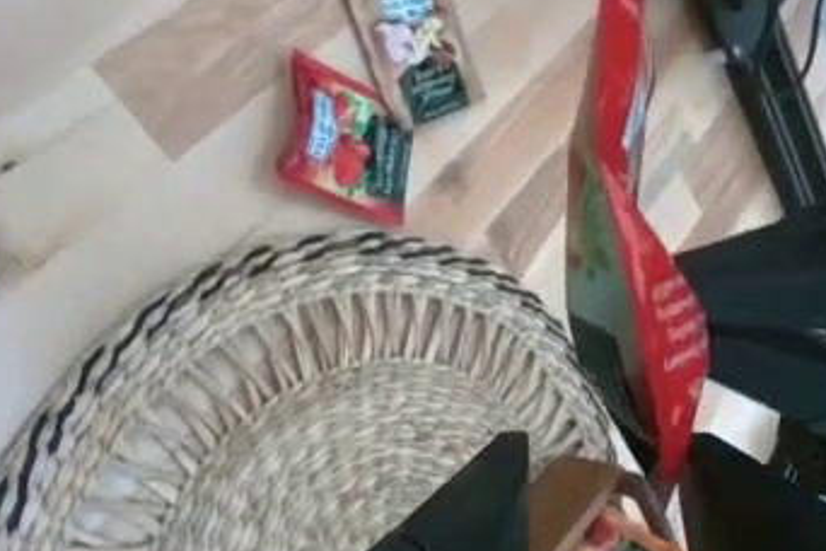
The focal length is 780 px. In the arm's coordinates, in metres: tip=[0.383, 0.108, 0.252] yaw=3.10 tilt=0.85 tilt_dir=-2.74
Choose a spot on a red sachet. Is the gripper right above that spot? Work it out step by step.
Red sachet: pixel (619, 247)
Spot straight below the gripper: (61, 356)
Error right in the image ≈ -0.010 m (as if seen from straight overhead; perspective puts the point's pixel right of the landing spot)
Error up in the image ≈ 0.028 m
Image right, in the arm's axes = (cos(yaw), sin(yaw)) = (cos(3.10), sin(3.10)) = (-0.999, 0.042)
Image up, in the arm's axes = (-sin(yaw), cos(yaw)) = (-0.042, -0.999)
Move = error right × image right + error up × image up = -0.010 × (-0.999, 0.042) + 0.028 × (-0.042, -0.999) = (0.009, -0.028) m
New position = tip + move = (0.383, 0.108) + (0.009, -0.028) = (0.392, 0.080) m
Distance to move = √(0.009² + (-0.028)²) = 0.029 m
Lined up (within 0.02 m)? 0.029 ≥ 0.02, so no
